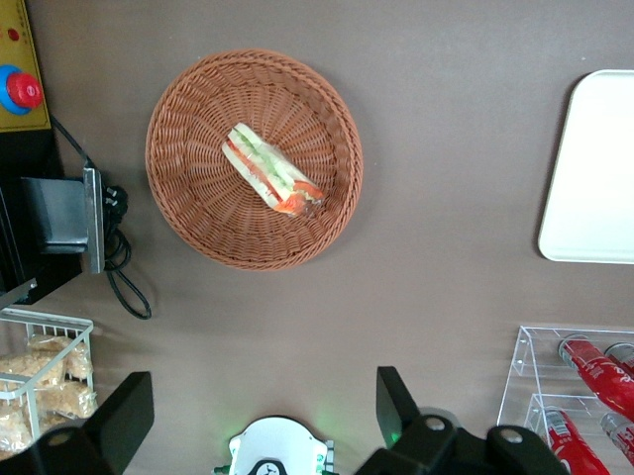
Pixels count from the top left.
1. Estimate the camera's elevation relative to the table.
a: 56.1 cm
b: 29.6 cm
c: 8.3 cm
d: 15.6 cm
a
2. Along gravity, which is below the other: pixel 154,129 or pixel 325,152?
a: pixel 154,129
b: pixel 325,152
b
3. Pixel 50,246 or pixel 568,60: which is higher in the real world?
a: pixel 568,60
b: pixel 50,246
b
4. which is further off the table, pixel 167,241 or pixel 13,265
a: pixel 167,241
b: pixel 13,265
b
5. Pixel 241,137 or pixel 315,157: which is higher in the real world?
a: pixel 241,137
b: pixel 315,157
a
